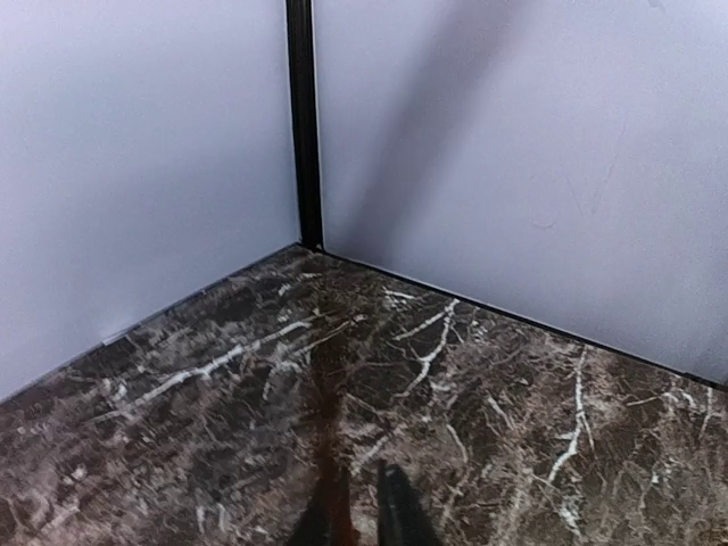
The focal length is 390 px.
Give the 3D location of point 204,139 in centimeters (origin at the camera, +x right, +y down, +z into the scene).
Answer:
(-21.0, -18.9, 49.7)

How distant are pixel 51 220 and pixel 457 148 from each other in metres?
0.516

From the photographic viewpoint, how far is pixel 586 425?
0.962ft

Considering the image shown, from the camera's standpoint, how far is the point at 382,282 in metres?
0.533

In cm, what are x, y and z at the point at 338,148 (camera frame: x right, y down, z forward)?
(-2.6, -20.6, 61.5)

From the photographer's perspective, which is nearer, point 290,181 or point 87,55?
point 87,55

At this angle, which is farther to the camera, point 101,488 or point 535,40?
point 535,40

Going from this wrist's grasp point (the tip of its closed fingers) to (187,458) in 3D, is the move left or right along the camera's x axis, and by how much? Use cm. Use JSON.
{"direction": "left", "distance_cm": 14.3}

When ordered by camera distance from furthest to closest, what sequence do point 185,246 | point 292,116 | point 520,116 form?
point 292,116, point 185,246, point 520,116

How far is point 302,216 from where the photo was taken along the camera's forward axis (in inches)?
27.21

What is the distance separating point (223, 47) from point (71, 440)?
524 millimetres

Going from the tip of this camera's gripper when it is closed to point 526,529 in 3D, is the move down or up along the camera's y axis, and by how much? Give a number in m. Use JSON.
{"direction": "down", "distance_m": 0.127}

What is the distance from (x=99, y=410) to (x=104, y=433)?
3.6 cm

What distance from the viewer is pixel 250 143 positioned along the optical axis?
56.3 centimetres

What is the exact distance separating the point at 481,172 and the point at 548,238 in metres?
0.122

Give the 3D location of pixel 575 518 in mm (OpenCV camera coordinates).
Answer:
(164, 180, 218)

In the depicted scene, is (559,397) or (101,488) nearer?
(101,488)

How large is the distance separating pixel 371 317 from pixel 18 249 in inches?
16.97

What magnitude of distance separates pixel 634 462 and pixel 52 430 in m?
0.544

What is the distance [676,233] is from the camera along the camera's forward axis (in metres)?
0.342

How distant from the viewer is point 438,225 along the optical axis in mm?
554

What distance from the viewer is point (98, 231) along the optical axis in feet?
1.345

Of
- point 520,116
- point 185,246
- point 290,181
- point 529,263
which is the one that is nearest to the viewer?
point 520,116

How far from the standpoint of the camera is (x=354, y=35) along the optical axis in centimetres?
50.9

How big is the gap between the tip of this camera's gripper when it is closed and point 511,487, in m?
0.226

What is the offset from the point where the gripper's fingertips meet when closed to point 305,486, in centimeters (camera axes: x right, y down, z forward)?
(-4.0, 10.7, 17.4)

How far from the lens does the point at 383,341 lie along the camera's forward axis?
0.421 meters
